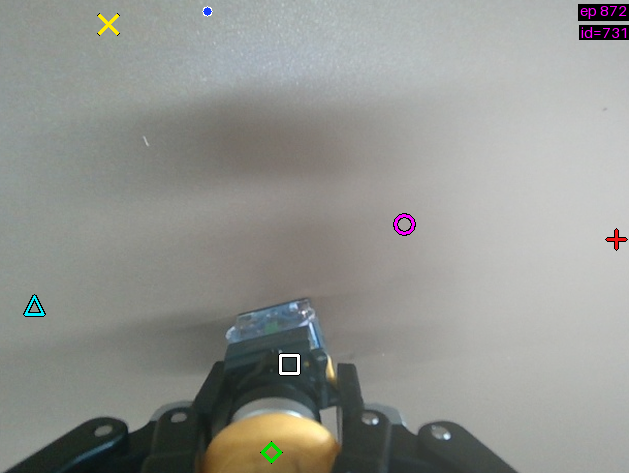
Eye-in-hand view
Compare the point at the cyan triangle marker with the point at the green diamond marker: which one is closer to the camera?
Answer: Going with the point at the green diamond marker.
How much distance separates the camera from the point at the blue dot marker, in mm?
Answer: 136 millimeters.
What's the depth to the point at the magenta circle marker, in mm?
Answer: I'd say 162 millimeters.
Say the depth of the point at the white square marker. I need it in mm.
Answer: Its depth is about 137 millimeters.
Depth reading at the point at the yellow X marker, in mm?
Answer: 137 millimeters or so.
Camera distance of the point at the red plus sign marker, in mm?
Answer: About 166 millimeters from the camera.
